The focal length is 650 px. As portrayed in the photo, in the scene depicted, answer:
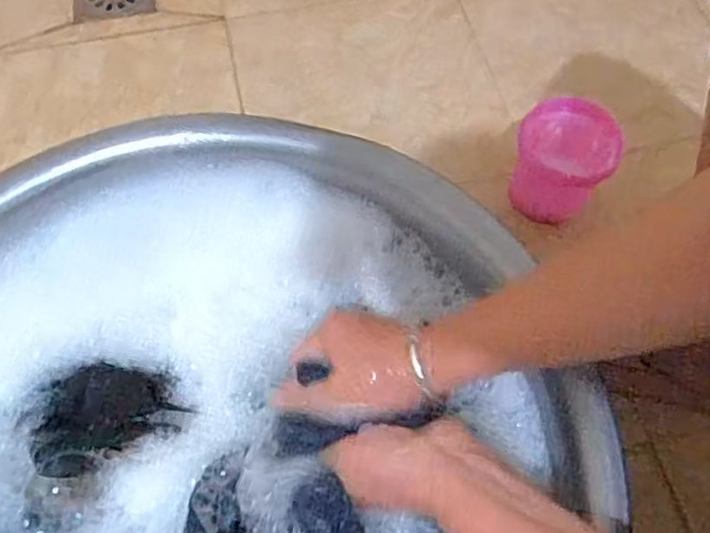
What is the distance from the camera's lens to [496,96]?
0.760 meters

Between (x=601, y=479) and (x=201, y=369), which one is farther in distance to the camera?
(x=201, y=369)

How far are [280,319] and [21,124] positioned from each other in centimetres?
43.5

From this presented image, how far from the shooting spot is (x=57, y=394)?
495 mm

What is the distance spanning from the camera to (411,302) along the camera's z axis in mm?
538

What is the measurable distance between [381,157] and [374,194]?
32 millimetres

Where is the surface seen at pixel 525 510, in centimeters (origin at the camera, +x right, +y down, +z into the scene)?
(8.7, 12.5, 34.2)

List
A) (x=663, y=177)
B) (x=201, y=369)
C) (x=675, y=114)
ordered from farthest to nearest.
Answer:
(x=675, y=114) > (x=663, y=177) > (x=201, y=369)

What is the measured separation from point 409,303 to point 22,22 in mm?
639

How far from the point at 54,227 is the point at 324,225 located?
0.715 ft

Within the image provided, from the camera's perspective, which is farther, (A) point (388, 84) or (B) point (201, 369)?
(A) point (388, 84)

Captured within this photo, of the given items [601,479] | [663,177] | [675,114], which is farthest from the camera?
[675,114]

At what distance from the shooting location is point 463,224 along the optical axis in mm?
523

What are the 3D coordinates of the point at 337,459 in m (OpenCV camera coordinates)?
(-0.010, 0.114, 0.395)

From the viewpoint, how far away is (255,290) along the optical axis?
0.534m

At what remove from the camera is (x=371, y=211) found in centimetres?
55.0

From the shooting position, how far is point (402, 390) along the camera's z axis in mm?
407

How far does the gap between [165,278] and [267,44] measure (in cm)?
38.6

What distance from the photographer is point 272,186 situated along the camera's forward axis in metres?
0.554

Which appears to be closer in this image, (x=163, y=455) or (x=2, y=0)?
(x=163, y=455)

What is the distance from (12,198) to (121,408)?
7.59 inches

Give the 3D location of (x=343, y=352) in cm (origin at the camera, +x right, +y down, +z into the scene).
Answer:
(-0.7, 5.3, 41.3)

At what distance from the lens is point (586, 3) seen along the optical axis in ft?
2.725
